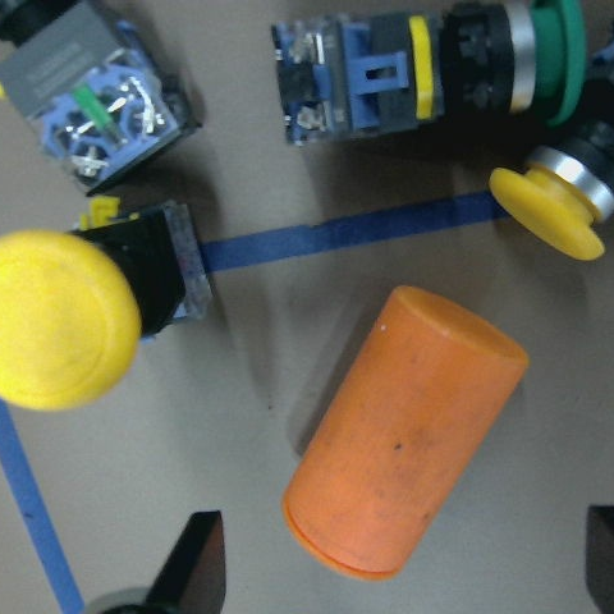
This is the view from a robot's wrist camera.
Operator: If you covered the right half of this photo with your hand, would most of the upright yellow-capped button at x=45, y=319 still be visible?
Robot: Yes.
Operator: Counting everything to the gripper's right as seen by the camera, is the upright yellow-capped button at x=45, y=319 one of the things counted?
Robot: No.
